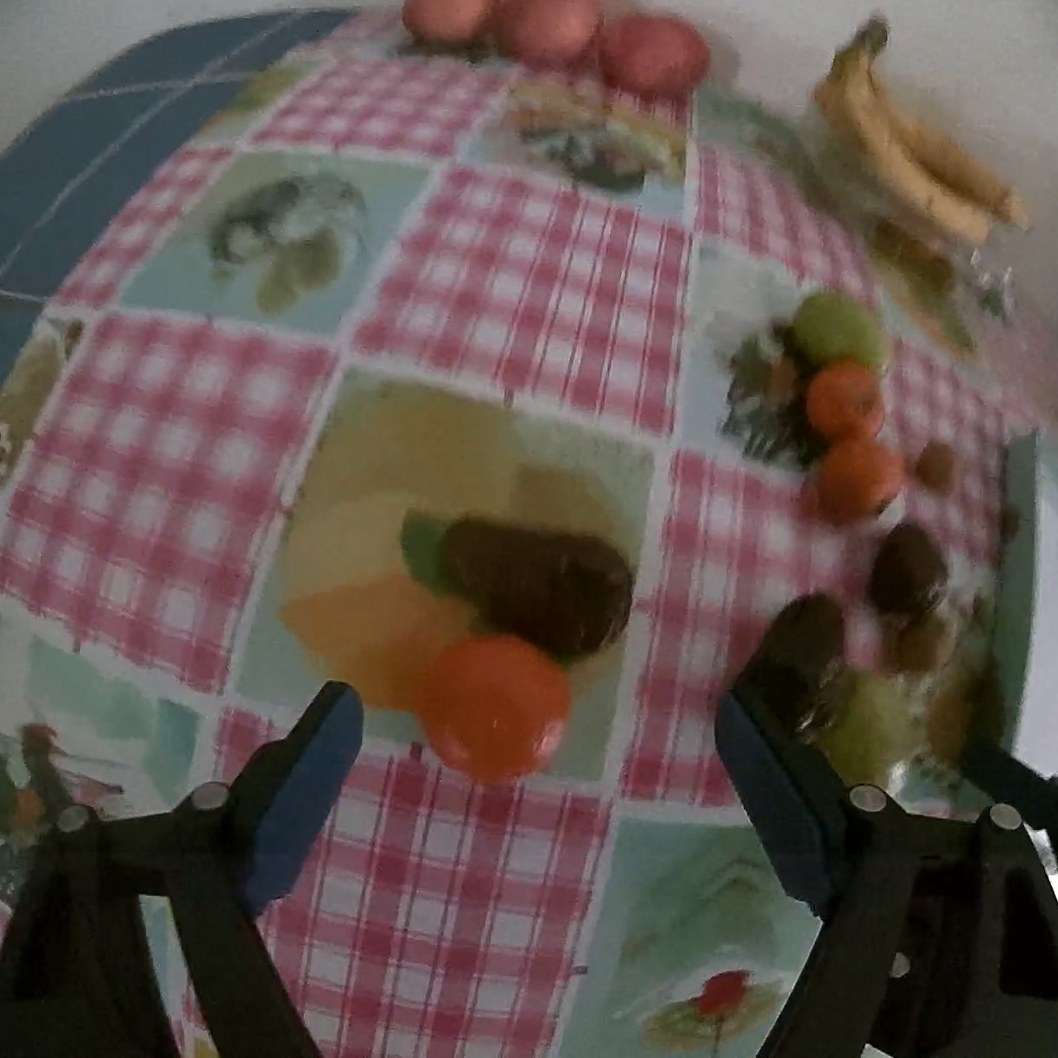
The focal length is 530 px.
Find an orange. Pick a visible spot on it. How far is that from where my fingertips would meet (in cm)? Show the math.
Where the fingertips would meet: pixel (533, 679), depth ≈ 13.1 cm
Orange: pixel (490, 700), depth ≈ 12.5 cm
Ahead = object depth - fingertip depth = 12.5 - 13.1 = -0.6 cm
Right of the fingertips ≈ -1.1 cm
Down from the fingertips ≈ 0.4 cm
Distance = sqrt(ahead^2 + right^2 + down^2) = sqrt((-0.6)^2 + (-1.1)^2 + 0.4^2) = 1.3 cm
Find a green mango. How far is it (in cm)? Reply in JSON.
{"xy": [830, 326], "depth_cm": 19.0}
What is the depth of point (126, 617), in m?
0.13
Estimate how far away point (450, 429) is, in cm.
17.2
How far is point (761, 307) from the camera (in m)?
0.22
